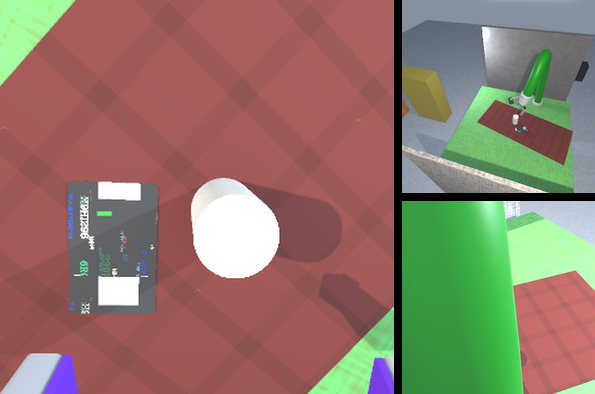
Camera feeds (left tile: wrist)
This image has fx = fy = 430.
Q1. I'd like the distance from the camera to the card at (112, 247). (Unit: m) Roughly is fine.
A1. 0.28 meters.

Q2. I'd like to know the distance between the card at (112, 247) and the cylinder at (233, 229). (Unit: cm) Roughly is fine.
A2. 10 centimeters.

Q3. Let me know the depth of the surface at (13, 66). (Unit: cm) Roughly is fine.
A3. 26 centimeters.

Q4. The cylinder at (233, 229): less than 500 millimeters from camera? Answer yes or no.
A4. Yes.

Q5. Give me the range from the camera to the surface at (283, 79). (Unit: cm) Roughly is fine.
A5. 27 centimeters.

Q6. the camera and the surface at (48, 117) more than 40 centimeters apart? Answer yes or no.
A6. No.

